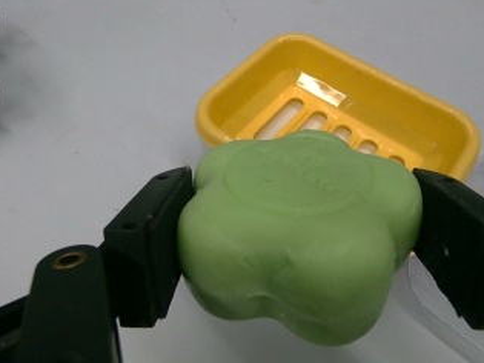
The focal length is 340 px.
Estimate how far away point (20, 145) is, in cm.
20.5
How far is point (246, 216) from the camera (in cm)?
7.2
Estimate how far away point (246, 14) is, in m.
0.27
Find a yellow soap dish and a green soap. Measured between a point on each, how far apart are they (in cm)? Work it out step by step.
Yellow soap dish: at (300, 88), depth ≈ 21.0 cm
Green soap: at (300, 219), depth ≈ 7.0 cm
Difference across the image ≈ 6.6 cm
Depth difference = 21.0 - 7.0 = 14.0 cm
Distance = sqrt(difference across the image^2 + depth difference^2) = sqrt(6.6^2 + 14.0^2) = 15.5 cm
